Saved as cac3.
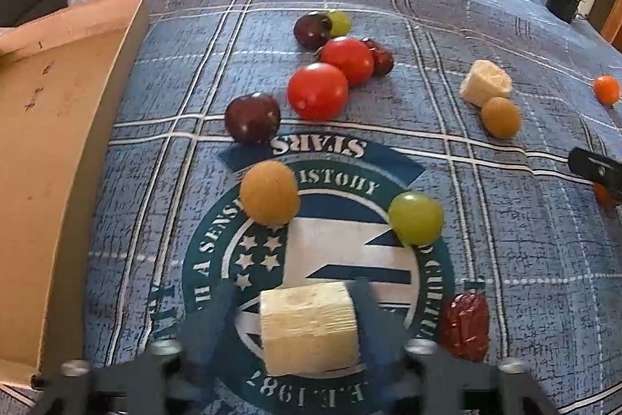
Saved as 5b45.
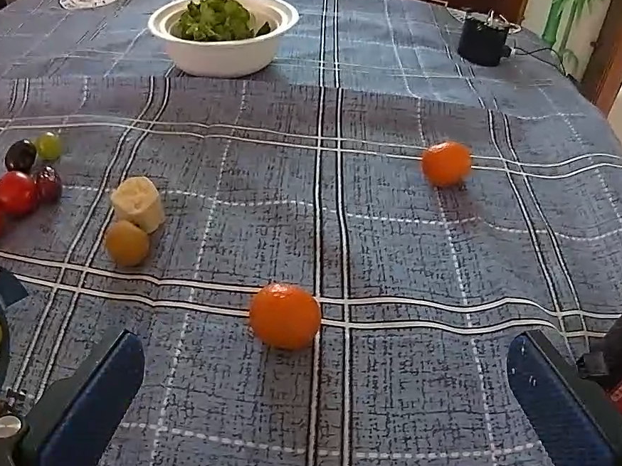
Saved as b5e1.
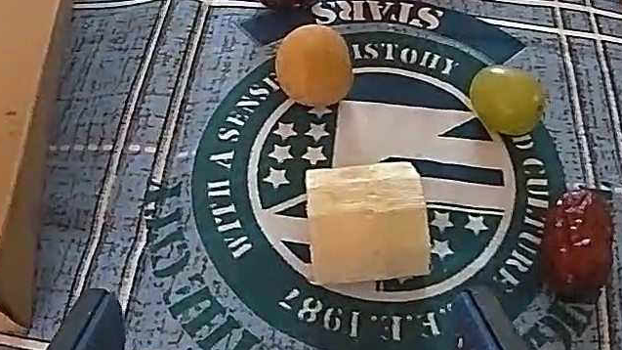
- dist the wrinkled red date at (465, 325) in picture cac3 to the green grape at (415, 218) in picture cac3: 5 cm
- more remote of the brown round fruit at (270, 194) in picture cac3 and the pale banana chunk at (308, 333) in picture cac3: the brown round fruit
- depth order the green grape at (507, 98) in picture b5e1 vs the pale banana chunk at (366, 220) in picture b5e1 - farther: the green grape
